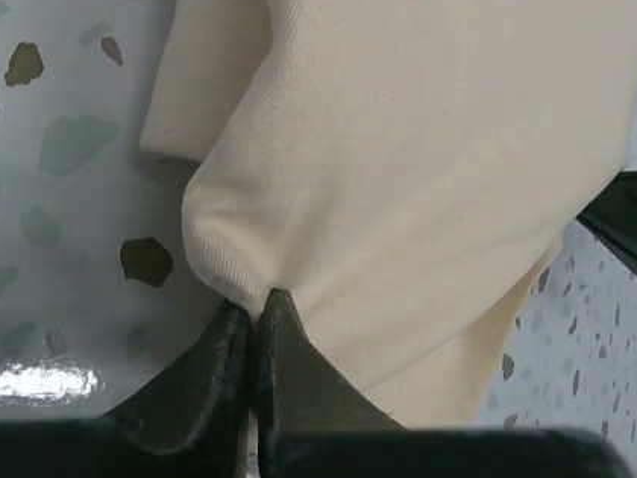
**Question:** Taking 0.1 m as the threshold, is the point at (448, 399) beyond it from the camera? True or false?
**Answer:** true

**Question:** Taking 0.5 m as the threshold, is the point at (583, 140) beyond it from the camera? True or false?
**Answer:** false

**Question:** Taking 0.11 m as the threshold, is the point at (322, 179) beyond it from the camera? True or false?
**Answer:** true

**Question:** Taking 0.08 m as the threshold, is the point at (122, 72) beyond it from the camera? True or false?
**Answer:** true

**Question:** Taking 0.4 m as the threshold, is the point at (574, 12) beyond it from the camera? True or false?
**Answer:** false

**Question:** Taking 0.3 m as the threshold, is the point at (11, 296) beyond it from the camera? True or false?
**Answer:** false

